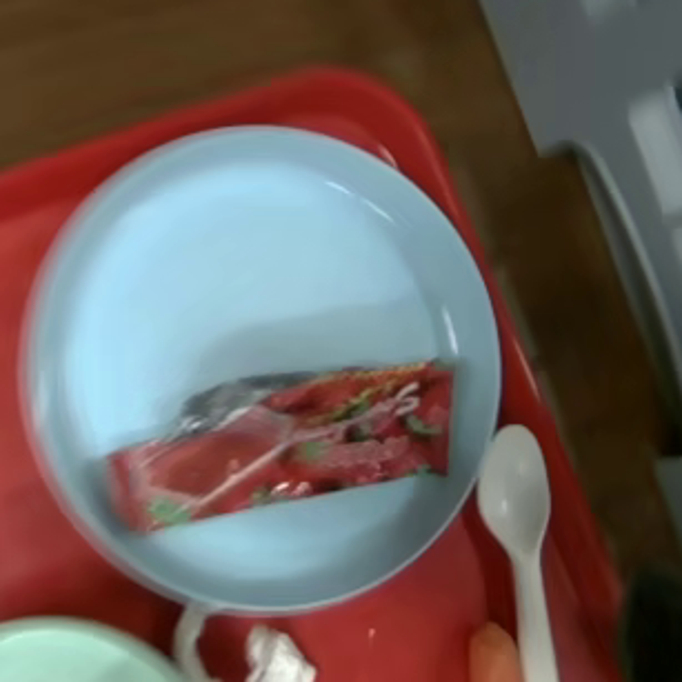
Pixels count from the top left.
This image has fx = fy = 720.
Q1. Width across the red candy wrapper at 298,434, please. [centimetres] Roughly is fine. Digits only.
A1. 5

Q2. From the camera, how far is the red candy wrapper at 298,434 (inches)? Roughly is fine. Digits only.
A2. 11

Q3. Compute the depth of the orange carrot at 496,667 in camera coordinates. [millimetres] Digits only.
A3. 291

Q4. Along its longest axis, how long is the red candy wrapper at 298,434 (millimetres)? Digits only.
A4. 140

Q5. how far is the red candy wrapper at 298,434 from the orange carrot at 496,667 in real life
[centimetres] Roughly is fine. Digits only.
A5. 12

